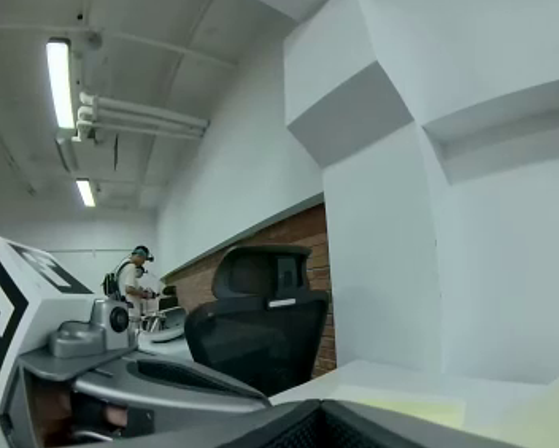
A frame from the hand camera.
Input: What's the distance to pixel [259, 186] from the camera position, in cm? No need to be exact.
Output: 146 cm
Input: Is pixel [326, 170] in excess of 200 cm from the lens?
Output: no
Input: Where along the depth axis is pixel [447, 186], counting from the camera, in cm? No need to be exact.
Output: 64 cm
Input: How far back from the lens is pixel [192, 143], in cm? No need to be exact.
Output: 288 cm
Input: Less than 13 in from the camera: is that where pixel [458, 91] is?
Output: no
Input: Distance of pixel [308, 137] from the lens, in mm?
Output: 859 mm
